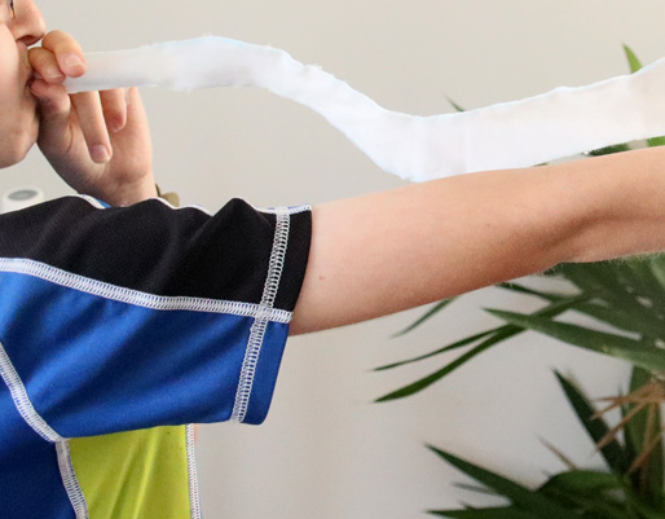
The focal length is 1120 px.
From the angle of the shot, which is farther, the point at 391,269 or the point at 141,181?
the point at 141,181

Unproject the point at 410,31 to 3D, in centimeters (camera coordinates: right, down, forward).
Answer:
(13, -38, 183)

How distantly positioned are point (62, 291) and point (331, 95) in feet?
1.04

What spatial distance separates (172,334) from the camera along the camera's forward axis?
0.72 m

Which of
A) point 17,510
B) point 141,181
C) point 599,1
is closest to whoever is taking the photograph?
point 17,510

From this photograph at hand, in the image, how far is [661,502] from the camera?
1.87m

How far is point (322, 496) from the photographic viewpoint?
6.85 ft

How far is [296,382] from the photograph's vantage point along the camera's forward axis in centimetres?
201

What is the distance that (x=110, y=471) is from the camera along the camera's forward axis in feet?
3.04

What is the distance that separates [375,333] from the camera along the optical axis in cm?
196

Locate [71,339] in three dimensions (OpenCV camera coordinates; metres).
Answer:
(-0.16, 0.05, 0.72)

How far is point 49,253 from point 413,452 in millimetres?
1402

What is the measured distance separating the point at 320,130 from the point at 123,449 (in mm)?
1040

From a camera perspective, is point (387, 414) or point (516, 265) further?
point (387, 414)

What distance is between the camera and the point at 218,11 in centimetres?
187

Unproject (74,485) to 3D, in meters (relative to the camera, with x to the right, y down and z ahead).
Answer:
(-0.18, 0.16, 0.88)

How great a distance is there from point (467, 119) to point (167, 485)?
42cm

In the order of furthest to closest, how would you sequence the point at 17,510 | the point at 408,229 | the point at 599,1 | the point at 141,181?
the point at 599,1
the point at 141,181
the point at 17,510
the point at 408,229

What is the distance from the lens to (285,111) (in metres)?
1.90

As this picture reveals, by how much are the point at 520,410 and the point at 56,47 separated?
50.3 inches

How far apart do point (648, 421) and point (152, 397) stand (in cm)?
127

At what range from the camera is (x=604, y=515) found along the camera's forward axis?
6.03 ft
